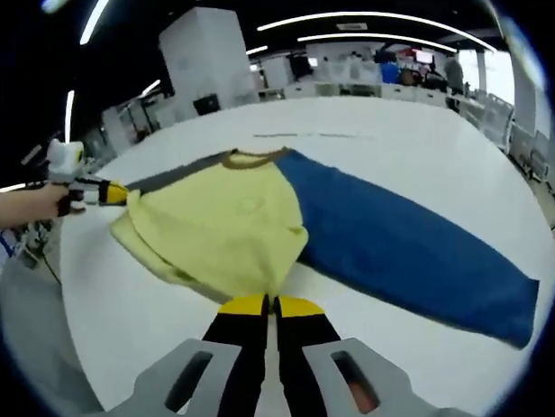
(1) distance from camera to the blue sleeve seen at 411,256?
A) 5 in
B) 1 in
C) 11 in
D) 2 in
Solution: A) 5 in
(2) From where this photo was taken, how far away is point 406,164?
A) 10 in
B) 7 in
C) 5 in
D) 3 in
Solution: A) 10 in
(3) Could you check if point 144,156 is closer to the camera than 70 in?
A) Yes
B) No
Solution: A) Yes
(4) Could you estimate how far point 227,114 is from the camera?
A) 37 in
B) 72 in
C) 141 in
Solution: A) 37 in
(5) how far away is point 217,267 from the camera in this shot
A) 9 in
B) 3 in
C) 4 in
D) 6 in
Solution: D) 6 in
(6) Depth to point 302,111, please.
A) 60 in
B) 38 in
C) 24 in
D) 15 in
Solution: C) 24 in
